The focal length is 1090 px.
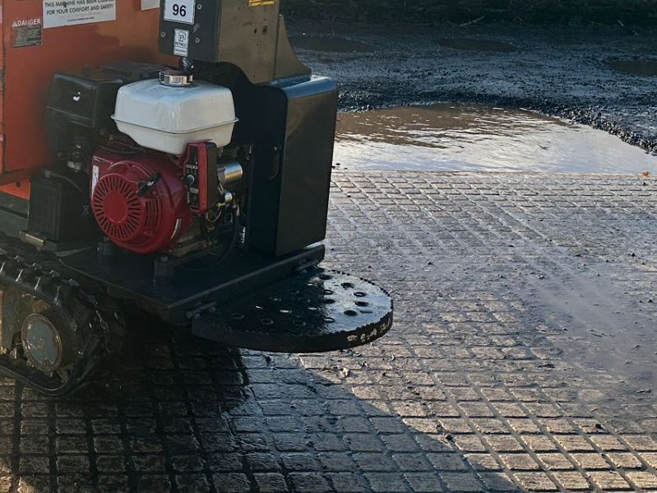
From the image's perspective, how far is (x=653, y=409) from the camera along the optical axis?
5766mm

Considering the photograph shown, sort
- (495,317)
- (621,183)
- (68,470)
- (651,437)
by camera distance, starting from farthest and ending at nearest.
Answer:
(621,183), (495,317), (651,437), (68,470)

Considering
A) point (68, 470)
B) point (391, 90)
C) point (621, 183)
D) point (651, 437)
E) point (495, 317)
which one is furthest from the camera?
point (391, 90)

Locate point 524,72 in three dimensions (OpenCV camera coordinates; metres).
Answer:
(2.41, -2.20, 14.09)

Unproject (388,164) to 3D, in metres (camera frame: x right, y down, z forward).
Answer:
(0.51, -0.73, 9.80)

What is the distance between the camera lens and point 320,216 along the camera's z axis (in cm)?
542

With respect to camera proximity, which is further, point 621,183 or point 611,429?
point 621,183

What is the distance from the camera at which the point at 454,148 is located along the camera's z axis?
10522mm

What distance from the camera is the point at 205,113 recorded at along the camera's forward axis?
4723 mm

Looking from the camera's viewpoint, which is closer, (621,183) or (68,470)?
(68,470)

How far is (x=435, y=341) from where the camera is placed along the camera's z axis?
6291 mm

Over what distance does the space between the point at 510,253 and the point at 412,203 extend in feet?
3.86

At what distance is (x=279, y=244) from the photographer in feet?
17.1

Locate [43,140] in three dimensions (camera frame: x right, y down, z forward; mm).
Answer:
(-1371, -507, 5092)

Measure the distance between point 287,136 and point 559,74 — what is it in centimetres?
965

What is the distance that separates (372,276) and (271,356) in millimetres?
1377

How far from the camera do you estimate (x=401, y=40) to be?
1596 centimetres

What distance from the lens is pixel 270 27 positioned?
500 cm

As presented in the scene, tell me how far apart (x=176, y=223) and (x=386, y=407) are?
4.88 ft

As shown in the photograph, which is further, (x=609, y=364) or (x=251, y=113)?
(x=609, y=364)

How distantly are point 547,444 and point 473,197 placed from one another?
3883 millimetres

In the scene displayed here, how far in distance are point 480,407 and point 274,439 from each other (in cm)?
111

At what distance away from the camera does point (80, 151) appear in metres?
4.97
